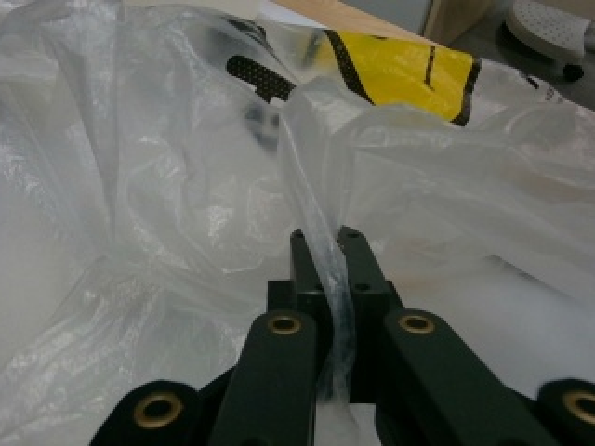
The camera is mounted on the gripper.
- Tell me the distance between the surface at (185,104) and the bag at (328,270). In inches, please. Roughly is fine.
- Approx. 5 in.
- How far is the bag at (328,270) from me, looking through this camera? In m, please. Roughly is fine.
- Approx. 0.09 m.
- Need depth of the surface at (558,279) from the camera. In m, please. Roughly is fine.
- Approx. 0.23 m.
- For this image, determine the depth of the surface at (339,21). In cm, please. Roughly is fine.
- Approx. 46 cm.
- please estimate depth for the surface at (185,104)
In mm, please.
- Approx. 182 mm.
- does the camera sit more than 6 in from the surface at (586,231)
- Yes.
